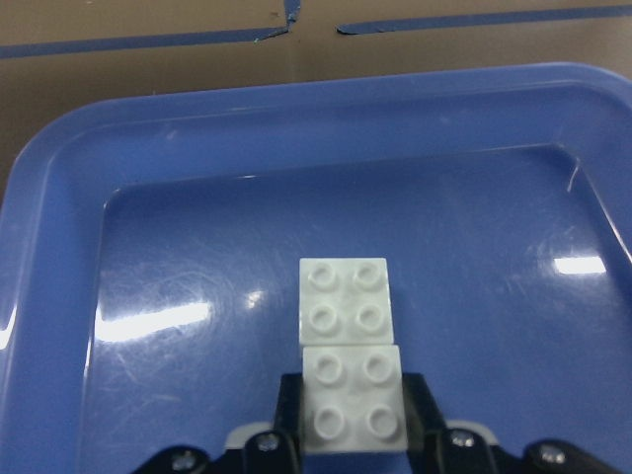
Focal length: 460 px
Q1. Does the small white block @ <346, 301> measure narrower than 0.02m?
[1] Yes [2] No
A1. 2

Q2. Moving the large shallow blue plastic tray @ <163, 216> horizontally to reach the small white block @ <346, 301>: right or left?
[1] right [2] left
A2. 1

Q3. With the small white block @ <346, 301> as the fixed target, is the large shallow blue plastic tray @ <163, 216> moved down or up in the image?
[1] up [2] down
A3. 2

